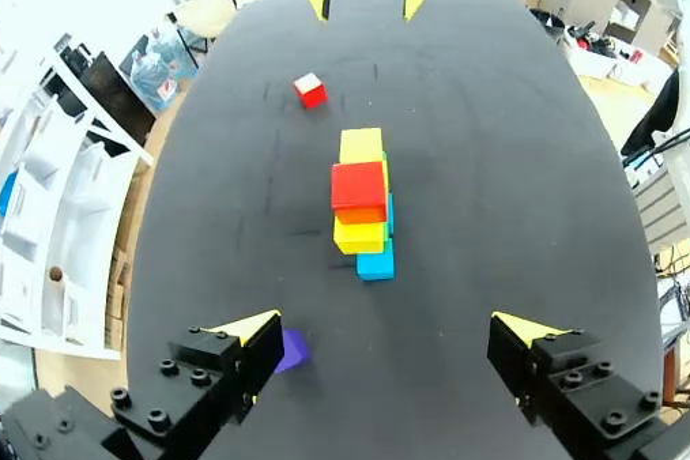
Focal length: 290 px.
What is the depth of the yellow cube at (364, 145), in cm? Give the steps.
True size ≈ 3.2 cm
Endpoints: (340, 145), (383, 145)
Size in pixels = 383 - 340 = 43 px
Distance from the camera = focal length * true size / size in pixels = 290 * 3.2 / 43 = 21.6 cm
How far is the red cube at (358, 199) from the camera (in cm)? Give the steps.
True size ≈ 3.6 cm
Endpoints: (356, 163), (360, 222)
Size in pixels = sqrt((360 - 356)^2 + (222 - 163)^2) = 59 px
Distance from the camera = focal length * true size / size in pixels = 290 * 3.6 / 59 = 17.7 cm
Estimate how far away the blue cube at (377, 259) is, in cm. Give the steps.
True size ≈ 3.1 cm
Endpoints: (357, 259), (393, 259)
Size in pixels = 393 - 357 = 36 px
Distance from the camera = focal length * true size / size in pixels = 290 * 3.1 / 36 = 25.0 cm
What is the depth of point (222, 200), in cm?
30.4
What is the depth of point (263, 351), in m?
0.084
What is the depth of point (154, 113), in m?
1.446
